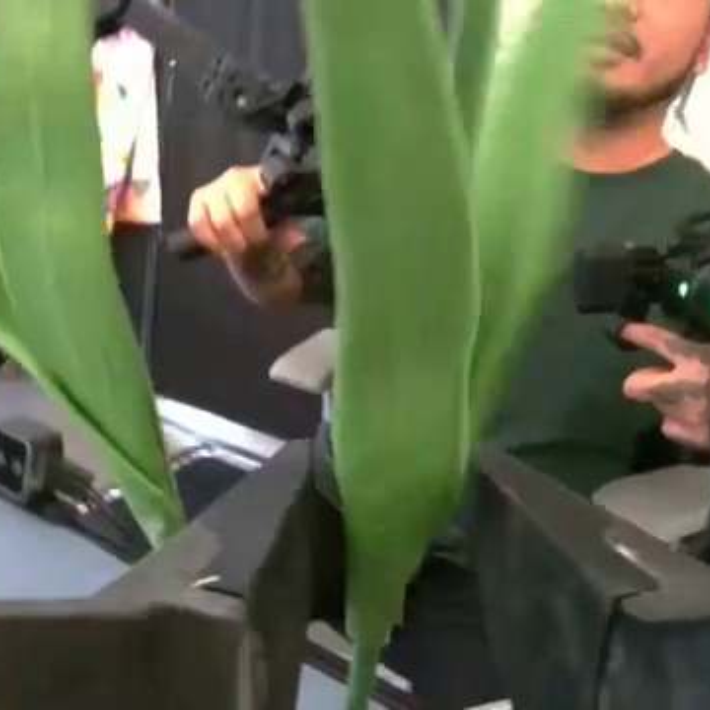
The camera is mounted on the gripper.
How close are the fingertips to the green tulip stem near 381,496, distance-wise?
~0.02 m.
